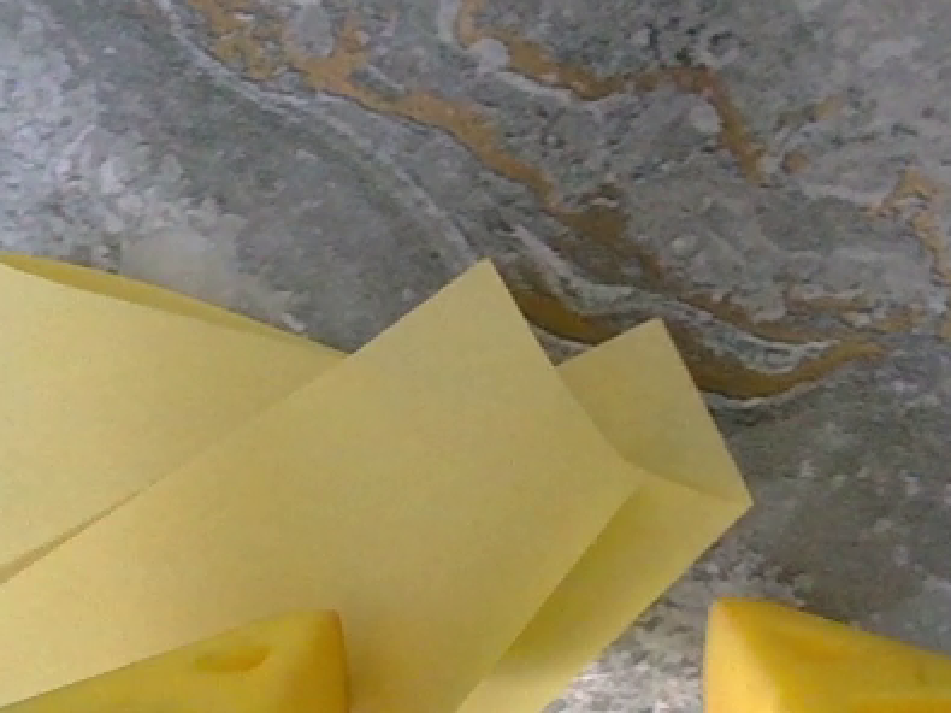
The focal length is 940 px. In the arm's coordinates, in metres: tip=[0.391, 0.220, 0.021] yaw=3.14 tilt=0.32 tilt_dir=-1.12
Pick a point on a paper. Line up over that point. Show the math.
Paper: at (492, 509)
Going straight down, the gripper lands at: (529, 651)
Offset right in the image ≈ -0.002 m
Offset up in the image ≈ 0.019 m
Image right, in the arm's axes = (cos(yaw), sin(yaw)) = (cos(3.14), sin(3.14)) = (-1.000, 0.002)
Image up, in the arm's axes = (-sin(yaw), cos(yaw)) = (-0.002, -1.000)
Move = offset right × image right + offset up × image up = -0.002 × (-1.000, 0.002) + 0.019 × (-0.002, -1.000) = (0.002, -0.019) m
New position = tip + move = (0.391, 0.220) + (0.002, -0.019) = (0.393, 0.201) m
Length of the move = √(0.002² + (-0.019)²) = 0.019 m
Lined up before the move (within 0.02 m)? 0.019 < 0.02, so yes
